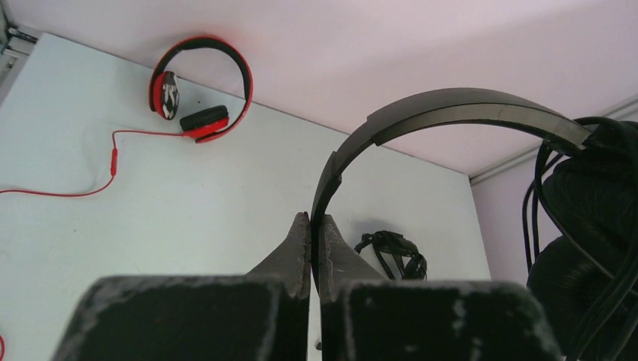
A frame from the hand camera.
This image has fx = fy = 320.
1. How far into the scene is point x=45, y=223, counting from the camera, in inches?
About 18.0 inches
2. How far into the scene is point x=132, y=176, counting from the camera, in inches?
About 21.3 inches
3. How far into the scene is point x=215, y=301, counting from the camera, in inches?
About 1.3 inches
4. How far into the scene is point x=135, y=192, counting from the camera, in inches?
About 21.0 inches
